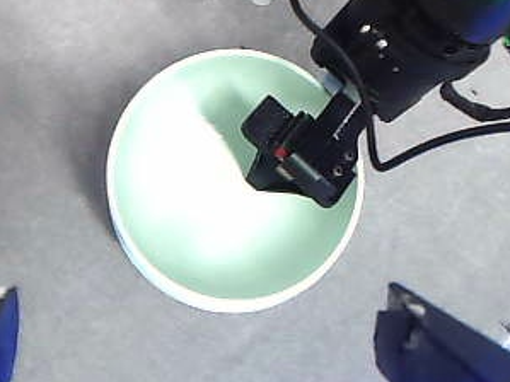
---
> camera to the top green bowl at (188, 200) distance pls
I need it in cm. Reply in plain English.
The depth is 47.6 centimetres.
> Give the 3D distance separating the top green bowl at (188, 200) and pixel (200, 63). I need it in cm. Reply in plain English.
Roughly 8.4 centimetres in a straight line.
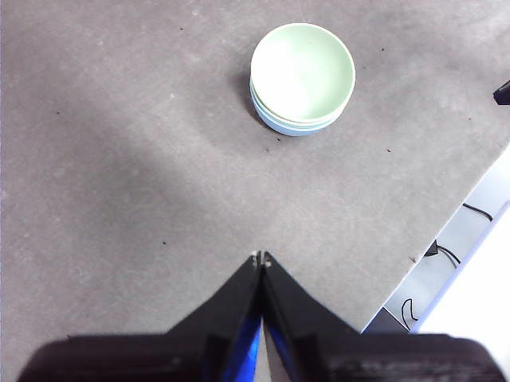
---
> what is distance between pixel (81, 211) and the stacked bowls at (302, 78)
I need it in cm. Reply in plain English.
Straight line: 35.7 centimetres.
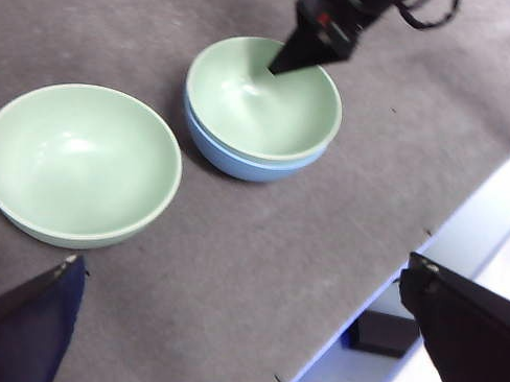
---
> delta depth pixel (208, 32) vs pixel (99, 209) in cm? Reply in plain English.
Looks like 16.6 centimetres.
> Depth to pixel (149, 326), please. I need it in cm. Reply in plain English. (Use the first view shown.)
45.9 centimetres from the camera.
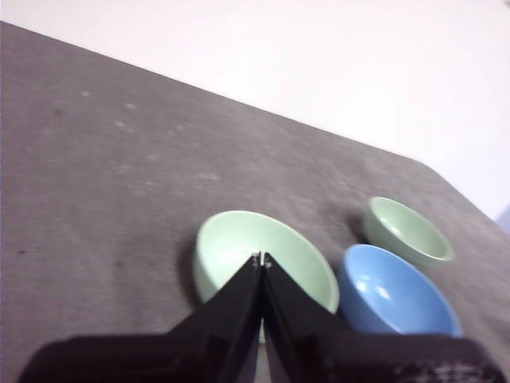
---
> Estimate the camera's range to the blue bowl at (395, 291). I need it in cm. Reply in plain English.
About 44.5 centimetres.
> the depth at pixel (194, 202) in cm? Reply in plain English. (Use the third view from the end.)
Depth: 48.5 centimetres.
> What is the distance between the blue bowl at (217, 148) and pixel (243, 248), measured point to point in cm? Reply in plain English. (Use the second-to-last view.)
~8.7 centimetres
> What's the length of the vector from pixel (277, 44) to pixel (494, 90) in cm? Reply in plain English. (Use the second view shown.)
It's about 37.3 centimetres.
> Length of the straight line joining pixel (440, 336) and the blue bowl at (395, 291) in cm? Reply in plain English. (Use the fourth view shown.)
~42.2 centimetres
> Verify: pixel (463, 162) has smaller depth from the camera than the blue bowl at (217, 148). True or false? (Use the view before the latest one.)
False
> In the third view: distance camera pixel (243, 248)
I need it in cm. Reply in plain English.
Roughly 40.1 centimetres from the viewpoint.
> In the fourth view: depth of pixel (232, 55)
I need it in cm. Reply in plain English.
Maybe 77.4 centimetres.
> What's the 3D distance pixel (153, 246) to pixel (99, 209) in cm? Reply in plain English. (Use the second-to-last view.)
About 5.2 centimetres apart.
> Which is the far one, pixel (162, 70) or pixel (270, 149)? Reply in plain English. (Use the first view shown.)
My answer is pixel (162, 70).
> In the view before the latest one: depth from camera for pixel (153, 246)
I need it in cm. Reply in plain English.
37.8 centimetres, roughly.
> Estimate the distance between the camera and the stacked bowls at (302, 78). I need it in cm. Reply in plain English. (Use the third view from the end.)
The depth is 53.4 centimetres.
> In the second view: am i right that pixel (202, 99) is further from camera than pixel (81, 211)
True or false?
True
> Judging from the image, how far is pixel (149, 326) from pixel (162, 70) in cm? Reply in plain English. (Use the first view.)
I get 16.8 centimetres.
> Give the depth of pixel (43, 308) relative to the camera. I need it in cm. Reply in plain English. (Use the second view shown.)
The depth is 42.6 centimetres.
